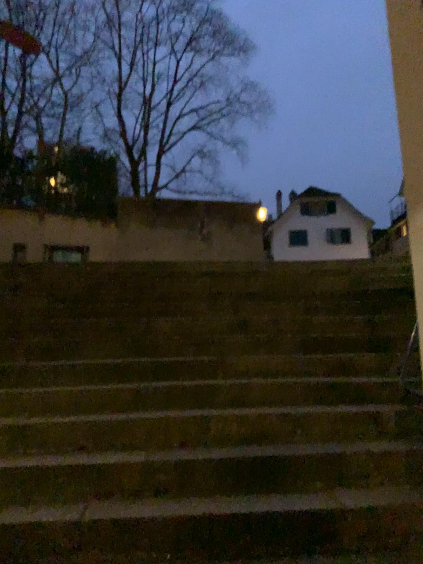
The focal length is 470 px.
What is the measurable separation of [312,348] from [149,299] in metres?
1.85

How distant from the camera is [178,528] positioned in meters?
2.20

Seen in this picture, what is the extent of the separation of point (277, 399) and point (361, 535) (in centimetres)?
110

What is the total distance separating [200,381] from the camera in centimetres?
343

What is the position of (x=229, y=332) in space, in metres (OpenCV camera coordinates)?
(0.17, 0.51, 4.22)

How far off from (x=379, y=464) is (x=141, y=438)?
1358mm

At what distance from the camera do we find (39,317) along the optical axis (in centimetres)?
439

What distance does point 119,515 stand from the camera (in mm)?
2207

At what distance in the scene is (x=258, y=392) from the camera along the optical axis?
3.30 m

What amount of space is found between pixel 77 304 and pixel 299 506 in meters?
3.11

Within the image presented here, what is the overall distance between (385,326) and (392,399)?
1076 mm

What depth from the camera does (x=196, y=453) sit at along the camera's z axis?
2605 mm

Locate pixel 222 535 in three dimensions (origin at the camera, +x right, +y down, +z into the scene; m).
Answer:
(0.06, 1.20, 2.19)

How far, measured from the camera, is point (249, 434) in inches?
112

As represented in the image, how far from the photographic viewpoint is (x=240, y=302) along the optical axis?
4.91 m

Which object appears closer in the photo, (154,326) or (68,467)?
(68,467)

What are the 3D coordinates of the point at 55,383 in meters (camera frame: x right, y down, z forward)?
(-1.09, 0.76, 3.33)

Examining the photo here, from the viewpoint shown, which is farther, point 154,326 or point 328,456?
point 154,326

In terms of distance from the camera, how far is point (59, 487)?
95.8 inches

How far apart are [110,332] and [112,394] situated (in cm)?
99
